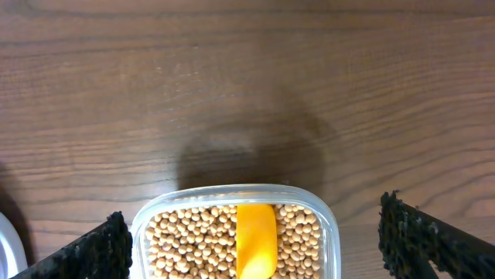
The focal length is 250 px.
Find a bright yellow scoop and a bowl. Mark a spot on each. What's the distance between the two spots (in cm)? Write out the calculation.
Bright yellow scoop: pixel (257, 225), depth ≈ 18.8 cm
Bowl: pixel (268, 194), depth ≈ 18.4 cm
Difference in the image plane ≈ 2.6 cm
Depth difference = 18.8 − 18.4 = 0.4 cm
Total distance = √(difference in the image plane² + depth difference²) = √(2.6² + 0.4²) = 2.6 cm
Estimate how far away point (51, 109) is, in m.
0.247
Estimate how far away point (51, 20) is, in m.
0.233
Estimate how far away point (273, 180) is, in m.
0.254
